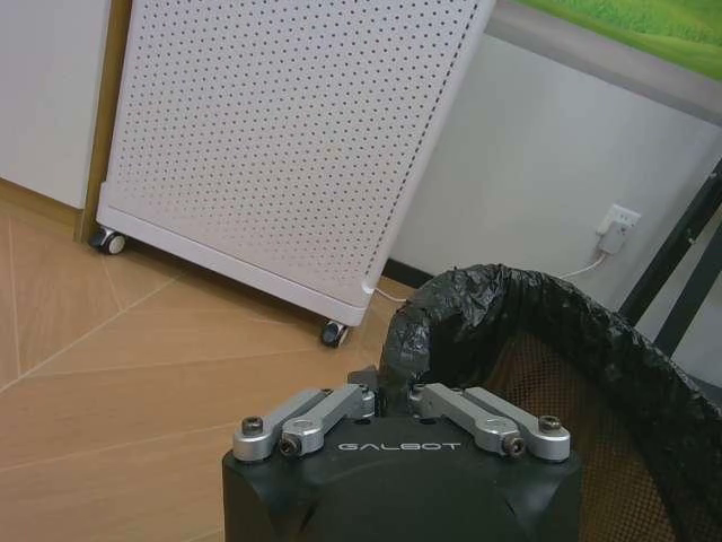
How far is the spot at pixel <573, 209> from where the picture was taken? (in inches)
47.1
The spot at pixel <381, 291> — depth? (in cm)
121.6
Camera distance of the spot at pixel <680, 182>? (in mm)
1134
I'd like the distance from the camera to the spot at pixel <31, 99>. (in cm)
78.4
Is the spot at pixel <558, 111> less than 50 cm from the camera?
Nope
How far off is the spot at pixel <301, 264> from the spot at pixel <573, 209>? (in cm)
78.9
